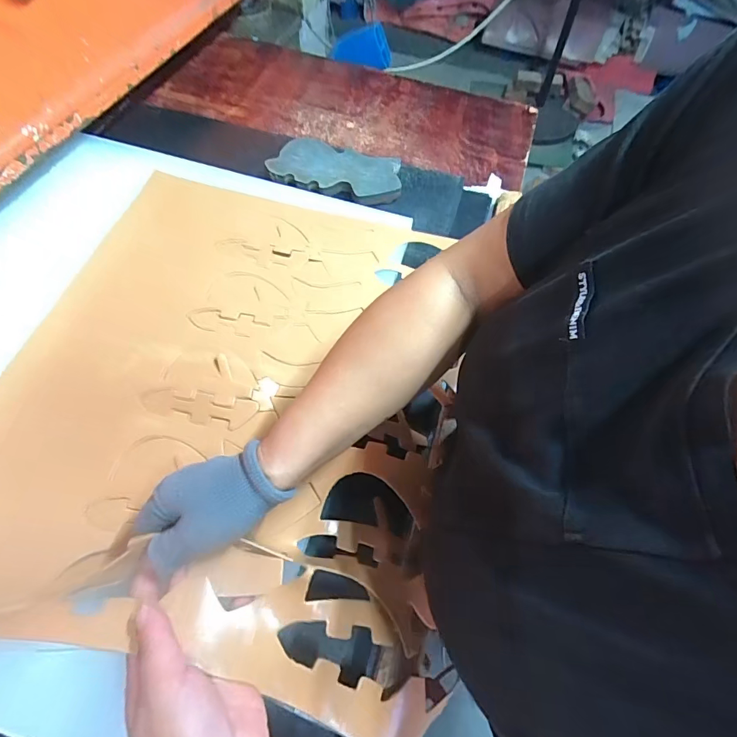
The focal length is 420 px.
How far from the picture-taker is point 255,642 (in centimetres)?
28.8

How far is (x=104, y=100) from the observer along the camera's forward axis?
56.3 centimetres

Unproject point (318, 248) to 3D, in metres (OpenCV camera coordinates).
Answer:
(-0.063, -0.150, 0.524)

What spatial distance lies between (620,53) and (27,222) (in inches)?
106.45

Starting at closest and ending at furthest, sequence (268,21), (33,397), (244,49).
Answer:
(33,397), (244,49), (268,21)

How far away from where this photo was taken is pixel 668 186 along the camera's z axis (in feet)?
0.613

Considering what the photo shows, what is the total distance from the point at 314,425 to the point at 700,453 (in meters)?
0.211

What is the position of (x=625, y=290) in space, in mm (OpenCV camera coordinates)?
(116, -35, 189)

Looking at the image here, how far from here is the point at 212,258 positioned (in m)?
0.500

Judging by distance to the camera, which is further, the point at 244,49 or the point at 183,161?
the point at 244,49

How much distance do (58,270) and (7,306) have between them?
0.091 metres

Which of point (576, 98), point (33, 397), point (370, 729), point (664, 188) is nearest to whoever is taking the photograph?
point (664, 188)

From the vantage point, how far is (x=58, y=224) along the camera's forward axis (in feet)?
2.050

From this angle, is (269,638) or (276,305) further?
(276,305)

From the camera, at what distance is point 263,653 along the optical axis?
287 millimetres

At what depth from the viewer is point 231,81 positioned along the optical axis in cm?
77.0

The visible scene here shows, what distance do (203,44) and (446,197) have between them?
1.920 ft

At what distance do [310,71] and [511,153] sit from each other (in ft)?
1.375

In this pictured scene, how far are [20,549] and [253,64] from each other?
0.845m

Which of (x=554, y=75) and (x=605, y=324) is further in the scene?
(x=554, y=75)

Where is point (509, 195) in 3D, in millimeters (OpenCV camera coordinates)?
(214, -262, 634)

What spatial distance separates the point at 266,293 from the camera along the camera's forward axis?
481 mm

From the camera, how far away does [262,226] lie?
1.757 feet
